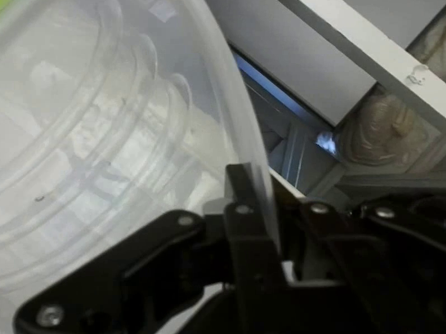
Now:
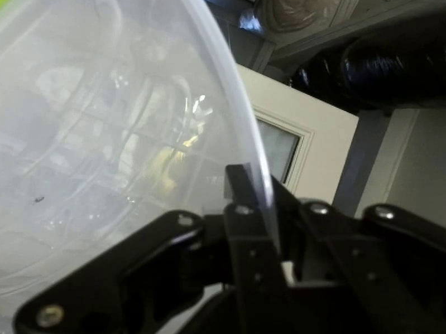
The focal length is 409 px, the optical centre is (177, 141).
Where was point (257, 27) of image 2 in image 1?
[332, 150]
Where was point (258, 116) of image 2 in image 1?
hidden
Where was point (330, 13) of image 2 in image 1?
[410, 159]
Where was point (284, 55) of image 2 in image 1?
[353, 184]
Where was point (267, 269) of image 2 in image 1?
on the gripper
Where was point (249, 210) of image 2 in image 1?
on the gripper
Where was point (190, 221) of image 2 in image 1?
on the gripper
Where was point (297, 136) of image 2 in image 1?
hidden
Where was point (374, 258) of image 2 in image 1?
on the gripper
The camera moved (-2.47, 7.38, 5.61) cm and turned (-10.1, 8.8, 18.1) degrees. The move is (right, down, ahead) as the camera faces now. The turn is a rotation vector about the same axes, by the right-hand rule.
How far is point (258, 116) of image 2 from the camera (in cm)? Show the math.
Match in image 1: hidden, so can't triangulate
Depth by eye ~ 131.6 cm
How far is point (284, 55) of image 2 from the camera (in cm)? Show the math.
Match in image 1: (353, 184)
Lens distortion: small
Without the rotation = (353, 184) rotated by (10.1, -8.8, -18.1) degrees = (278, 68)
Disparity in y = 68 - 55 = 13 px
Pixels from centre = 68 - 141 = -73 px
Depth = (focal length * move down - pixels from centre * move ahead) / disparity = (409 * 7.38 - (-73) * 5.61) / 13 = (3018.42 - (-409.53)) / 13 = 3427.95 / 13 = 263.7 cm
